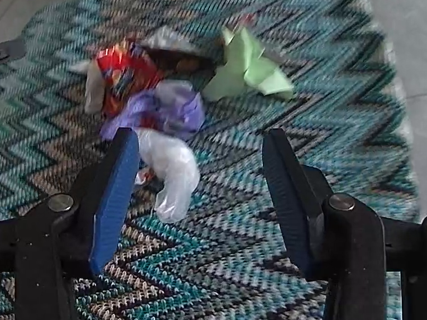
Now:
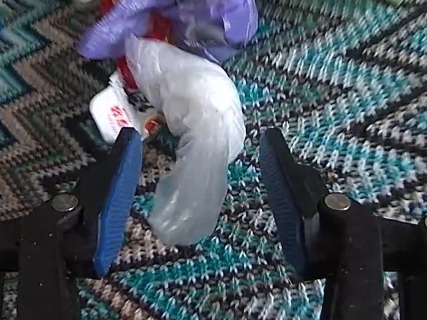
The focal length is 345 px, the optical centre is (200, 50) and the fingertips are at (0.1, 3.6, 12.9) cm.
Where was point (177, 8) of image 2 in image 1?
[158, 111]
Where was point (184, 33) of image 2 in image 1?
[163, 125]
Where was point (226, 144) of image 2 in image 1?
[189, 182]
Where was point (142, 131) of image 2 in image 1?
[141, 179]
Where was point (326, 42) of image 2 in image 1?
[244, 126]
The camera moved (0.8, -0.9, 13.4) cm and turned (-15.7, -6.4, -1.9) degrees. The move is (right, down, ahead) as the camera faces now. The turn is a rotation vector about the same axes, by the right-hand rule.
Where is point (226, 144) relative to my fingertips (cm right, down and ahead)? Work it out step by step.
Same point in image 1: (189, 182)
Lens distortion: too large to triangulate
Estimated depth ≈ 13.2 cm
Right of the camera = (x − centre x) × depth ÷ focal length = (226 − 200) × 13.2 ÷ 345 = 1.0 cm
Down from the camera = (y − centre y) × depth ÷ focal length = (144 − 50) × 13.2 ÷ 345 = 3.6 cm
Offset = (right, down, depth) − fingertips = (1.0, 3.6, 13.2) − (0.1, 3.6, 12.9) = (0.9, 0.0, 0.3) cm
Would the fingertips close on that exact spot? yes
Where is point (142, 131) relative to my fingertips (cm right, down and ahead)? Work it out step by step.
Same point in image 1: (141, 179)
Lens distortion: too large to triangulate
Estimated depth ≈ 16.0 cm
Right of the camera ≈ -2.8 cm
Down from the camera ≈ 3.9 cm
Offset = (right, down, depth) − fingertips = (-2.8, 3.9, 16.0) − (0.1, 3.6, 12.9) = (-2.9, 0.3, 3.1) cm
Would the fingertips close on that exact spot? no
